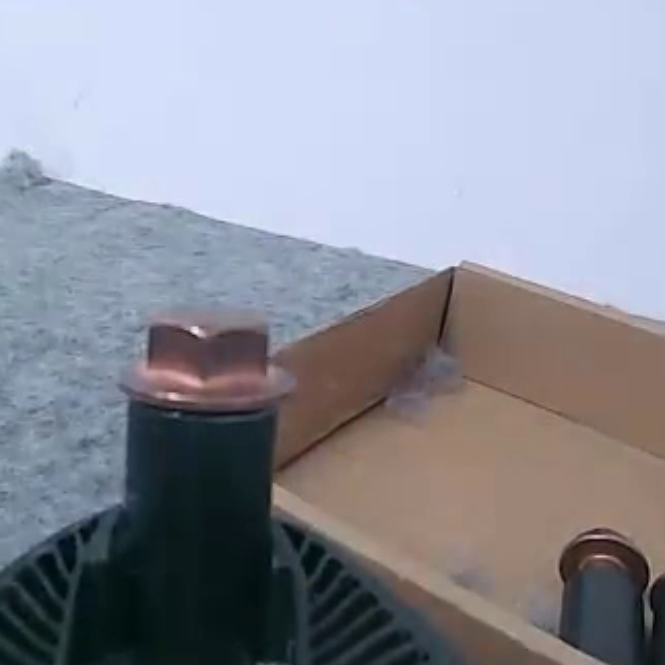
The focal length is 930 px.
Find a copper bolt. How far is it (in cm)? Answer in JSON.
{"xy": [205, 362], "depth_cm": 10.7}
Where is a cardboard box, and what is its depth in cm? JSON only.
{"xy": [591, 416], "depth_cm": 31.6}
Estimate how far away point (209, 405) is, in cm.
10.6
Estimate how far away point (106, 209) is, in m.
0.508
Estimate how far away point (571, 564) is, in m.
0.231
